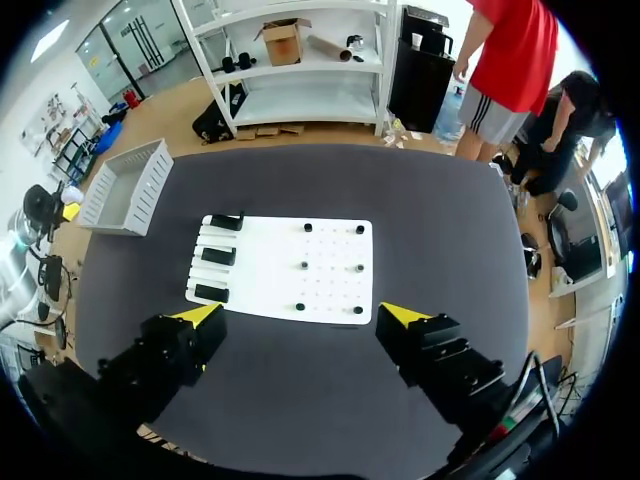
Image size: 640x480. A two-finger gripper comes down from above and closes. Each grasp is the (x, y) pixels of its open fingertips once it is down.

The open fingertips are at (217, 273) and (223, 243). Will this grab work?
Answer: Yes

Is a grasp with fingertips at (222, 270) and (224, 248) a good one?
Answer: Yes

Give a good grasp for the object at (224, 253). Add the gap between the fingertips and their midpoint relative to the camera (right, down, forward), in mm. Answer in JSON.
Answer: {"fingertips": [[221, 271], [226, 246]], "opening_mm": 42, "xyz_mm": [-134, 42, 320]}

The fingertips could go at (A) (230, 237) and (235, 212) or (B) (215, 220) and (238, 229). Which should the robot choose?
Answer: A

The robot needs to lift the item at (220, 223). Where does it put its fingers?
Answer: [[229, 236], [233, 213]]

